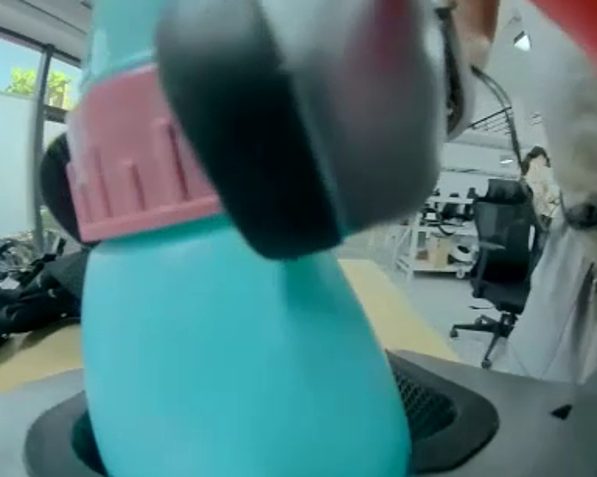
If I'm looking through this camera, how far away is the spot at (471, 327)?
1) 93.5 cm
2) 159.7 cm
2) 159.7 cm
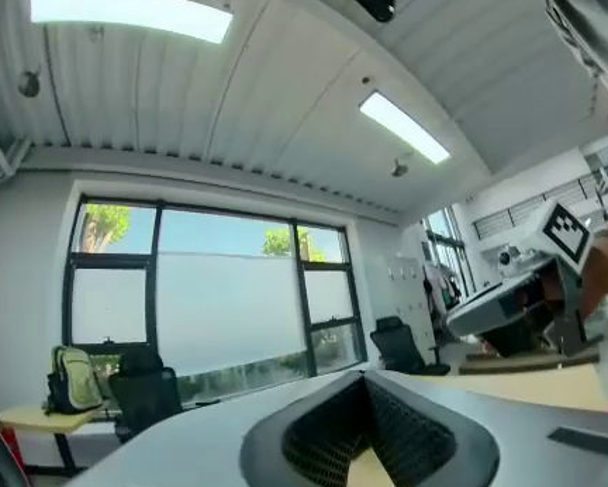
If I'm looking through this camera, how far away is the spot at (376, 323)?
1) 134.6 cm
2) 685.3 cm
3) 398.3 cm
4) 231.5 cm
4) 231.5 cm
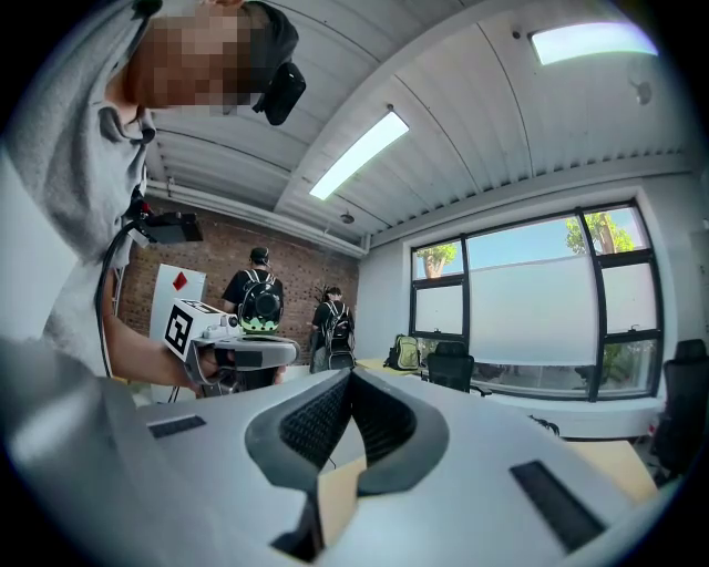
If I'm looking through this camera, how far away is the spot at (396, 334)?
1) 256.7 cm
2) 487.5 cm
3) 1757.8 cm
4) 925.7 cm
1) 256.7 cm
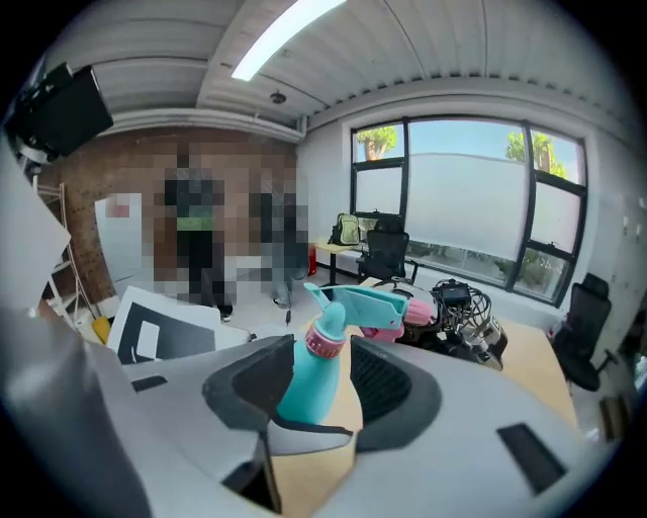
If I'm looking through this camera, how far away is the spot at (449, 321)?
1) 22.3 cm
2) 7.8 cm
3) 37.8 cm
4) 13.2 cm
3) 37.8 cm
